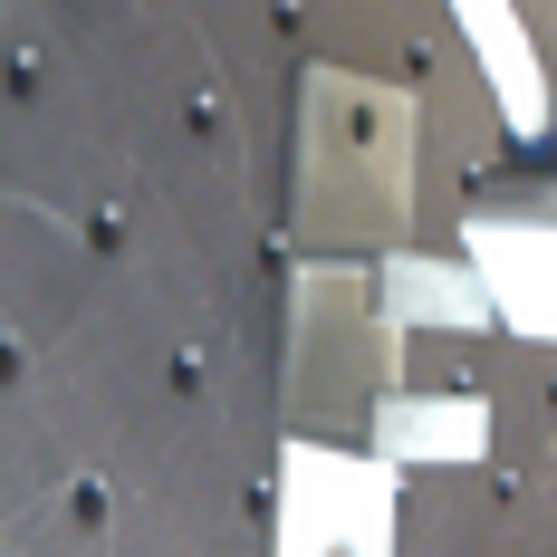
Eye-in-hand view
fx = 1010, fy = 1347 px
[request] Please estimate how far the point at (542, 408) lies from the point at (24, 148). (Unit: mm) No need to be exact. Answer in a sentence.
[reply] The estimated distance from the point at (24, 148) to the point at (542, 408) is 138 mm.
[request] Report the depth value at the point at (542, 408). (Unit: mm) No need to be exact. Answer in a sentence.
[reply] The range from the camera to the point at (542, 408) is 240 mm.
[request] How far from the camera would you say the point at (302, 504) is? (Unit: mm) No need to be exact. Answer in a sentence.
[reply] In camera coordinates, the point at (302, 504) has a depth of 193 mm.
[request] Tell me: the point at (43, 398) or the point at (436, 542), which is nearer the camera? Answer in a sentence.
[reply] In the depth comparison of the point at (43, 398) and the point at (436, 542), the closer one is the point at (43, 398).
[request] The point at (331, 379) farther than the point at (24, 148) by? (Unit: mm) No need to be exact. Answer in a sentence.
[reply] The point at (331, 379) sits deeper in the scene than the point at (24, 148), by 34 mm.
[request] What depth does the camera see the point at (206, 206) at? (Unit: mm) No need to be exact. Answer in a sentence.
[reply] The camera is separated from the point at (206, 206) by 184 mm.
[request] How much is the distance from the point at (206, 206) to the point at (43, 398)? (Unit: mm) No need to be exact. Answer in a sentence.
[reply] distance from the point at (206, 206) to the point at (43, 398) is roughly 41 mm
